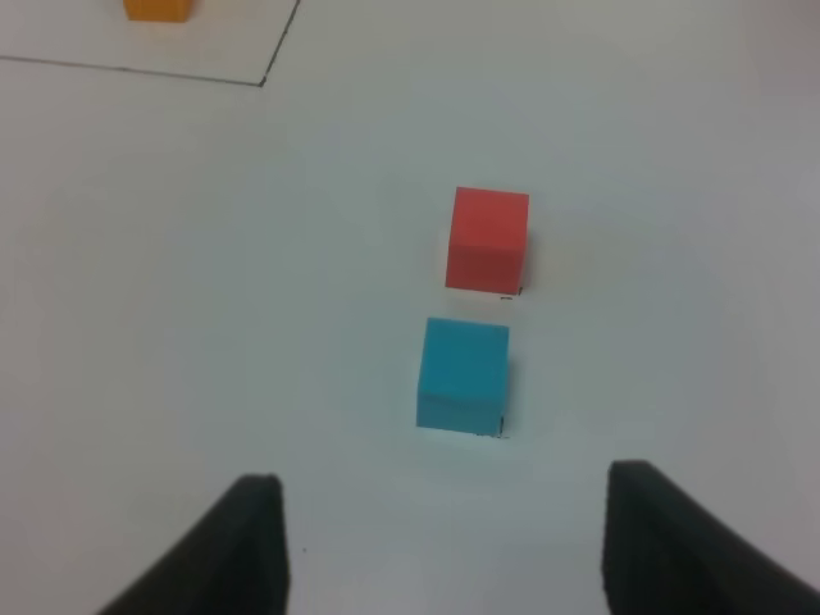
Q1. Tell me how wide the red cube at (487, 236) is.
A1. about 4.1 cm

Q2. Can you measure the red cube at (487, 236) to the light blue cube at (461, 372)?
A2. about 8.2 cm

